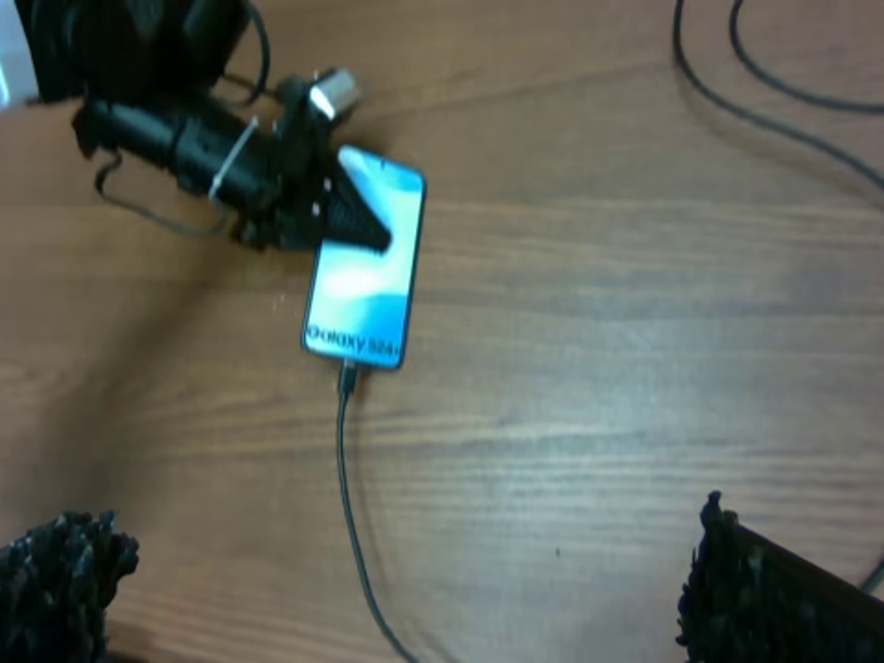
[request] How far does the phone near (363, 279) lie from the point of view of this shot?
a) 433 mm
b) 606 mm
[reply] a) 433 mm
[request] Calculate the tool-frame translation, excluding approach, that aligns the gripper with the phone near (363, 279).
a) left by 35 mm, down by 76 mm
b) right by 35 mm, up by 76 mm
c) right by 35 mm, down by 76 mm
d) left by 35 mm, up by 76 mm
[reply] a) left by 35 mm, down by 76 mm
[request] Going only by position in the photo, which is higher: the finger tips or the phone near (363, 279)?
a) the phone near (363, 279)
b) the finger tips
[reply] a) the phone near (363, 279)
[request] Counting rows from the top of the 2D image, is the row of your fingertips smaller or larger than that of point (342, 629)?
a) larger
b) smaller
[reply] b) smaller
